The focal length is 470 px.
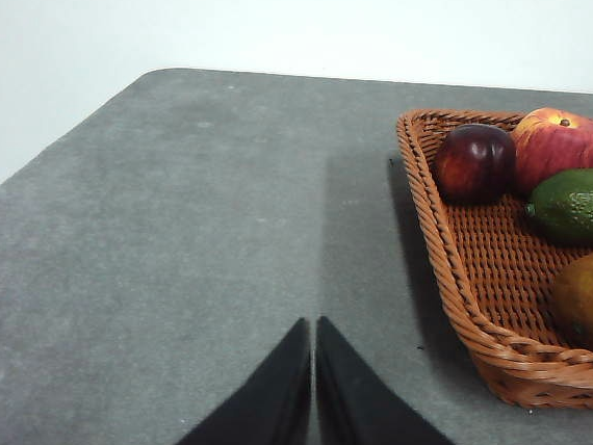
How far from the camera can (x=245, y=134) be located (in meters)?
0.522

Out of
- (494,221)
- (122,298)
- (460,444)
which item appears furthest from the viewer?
(494,221)

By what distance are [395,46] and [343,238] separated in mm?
430

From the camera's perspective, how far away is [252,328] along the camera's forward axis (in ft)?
0.918

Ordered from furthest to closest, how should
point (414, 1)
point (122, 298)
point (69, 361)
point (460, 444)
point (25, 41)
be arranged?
point (25, 41)
point (414, 1)
point (122, 298)
point (69, 361)
point (460, 444)

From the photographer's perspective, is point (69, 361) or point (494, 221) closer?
point (69, 361)

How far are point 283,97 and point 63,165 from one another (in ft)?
0.957

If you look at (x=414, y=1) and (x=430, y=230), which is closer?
(x=430, y=230)

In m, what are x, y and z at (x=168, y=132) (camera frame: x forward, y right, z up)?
(0.519, -0.139, 0.098)

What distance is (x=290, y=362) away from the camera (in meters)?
0.097

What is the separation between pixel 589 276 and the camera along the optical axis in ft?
0.811

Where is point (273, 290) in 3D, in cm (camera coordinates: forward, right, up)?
(30.8, -1.5, -4.4)

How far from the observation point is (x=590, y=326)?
23.8 centimetres

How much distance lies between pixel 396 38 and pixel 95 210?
489 mm

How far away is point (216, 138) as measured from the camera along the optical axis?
509 millimetres

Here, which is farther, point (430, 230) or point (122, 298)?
point (122, 298)

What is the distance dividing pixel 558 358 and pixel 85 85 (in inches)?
29.50

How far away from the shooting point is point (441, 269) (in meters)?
0.234

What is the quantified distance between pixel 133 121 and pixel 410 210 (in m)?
0.333

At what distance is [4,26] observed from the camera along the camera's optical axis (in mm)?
688

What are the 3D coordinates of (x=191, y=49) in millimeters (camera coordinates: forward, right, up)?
(701, -153, 255)

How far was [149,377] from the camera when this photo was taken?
9.85 inches

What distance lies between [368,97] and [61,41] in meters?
0.455
